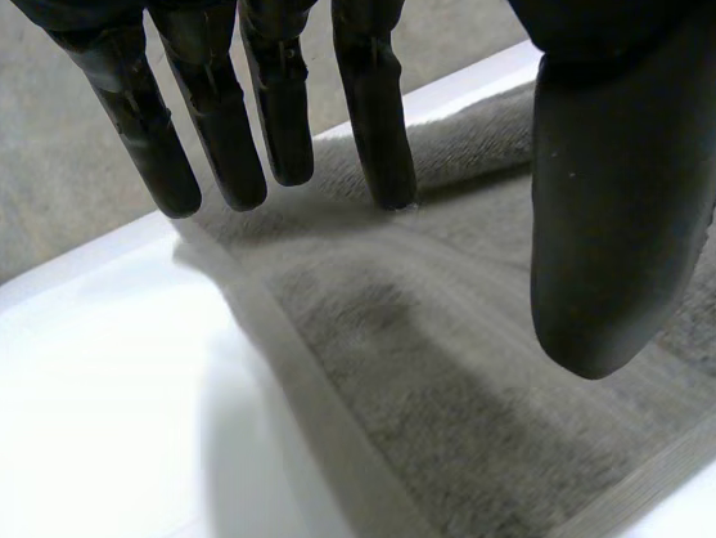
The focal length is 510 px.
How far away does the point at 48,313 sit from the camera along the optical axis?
0.445 m

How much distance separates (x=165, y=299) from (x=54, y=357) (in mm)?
89

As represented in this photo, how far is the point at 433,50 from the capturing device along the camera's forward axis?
2.274 ft

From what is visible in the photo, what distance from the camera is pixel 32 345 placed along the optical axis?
1.329 feet

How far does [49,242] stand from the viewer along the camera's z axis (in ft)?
2.021

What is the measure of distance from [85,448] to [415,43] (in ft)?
2.011

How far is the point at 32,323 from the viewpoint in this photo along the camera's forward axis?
438 millimetres

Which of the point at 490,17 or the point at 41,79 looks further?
the point at 490,17

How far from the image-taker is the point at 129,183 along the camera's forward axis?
2.047ft

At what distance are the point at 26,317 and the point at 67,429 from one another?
0.670 feet

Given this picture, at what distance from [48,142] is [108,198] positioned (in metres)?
0.086

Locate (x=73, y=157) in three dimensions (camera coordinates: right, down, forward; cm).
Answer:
(-33.2, -13.0, 59.6)

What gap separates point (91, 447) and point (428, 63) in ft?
2.017

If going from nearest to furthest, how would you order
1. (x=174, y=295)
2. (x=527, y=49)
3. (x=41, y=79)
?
(x=174, y=295), (x=41, y=79), (x=527, y=49)

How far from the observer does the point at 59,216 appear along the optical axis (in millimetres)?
612

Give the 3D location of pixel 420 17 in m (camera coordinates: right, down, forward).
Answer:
(0.083, -0.331, 0.674)

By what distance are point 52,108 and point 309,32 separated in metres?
0.310

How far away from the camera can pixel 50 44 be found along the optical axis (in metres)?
0.554

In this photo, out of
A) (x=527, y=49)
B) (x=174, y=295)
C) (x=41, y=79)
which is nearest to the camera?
(x=174, y=295)

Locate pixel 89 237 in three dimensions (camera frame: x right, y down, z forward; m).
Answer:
(-0.332, -0.039, 0.628)

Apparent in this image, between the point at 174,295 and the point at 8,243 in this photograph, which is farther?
the point at 8,243

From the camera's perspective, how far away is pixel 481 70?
673 mm
